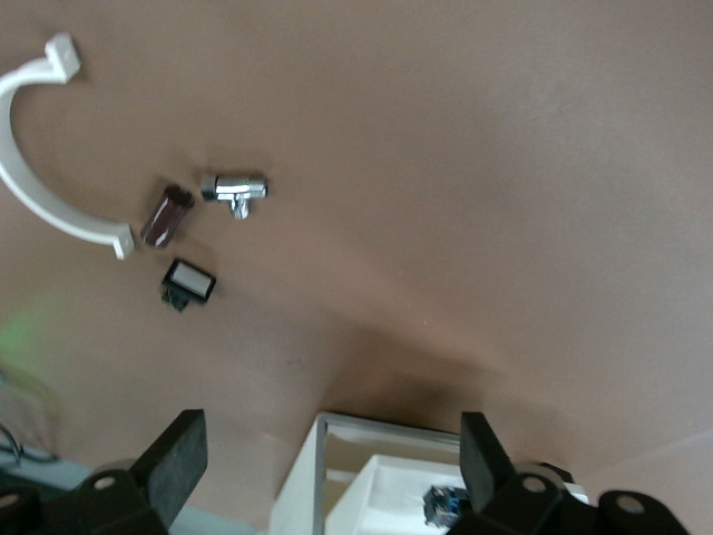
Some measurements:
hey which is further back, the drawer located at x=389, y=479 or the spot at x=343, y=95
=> drawer located at x=389, y=479
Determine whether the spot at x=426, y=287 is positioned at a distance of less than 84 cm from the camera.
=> yes
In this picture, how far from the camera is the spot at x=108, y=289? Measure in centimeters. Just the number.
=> 49.7
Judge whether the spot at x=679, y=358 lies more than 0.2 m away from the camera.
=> yes
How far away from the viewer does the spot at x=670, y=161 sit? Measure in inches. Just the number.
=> 15.3
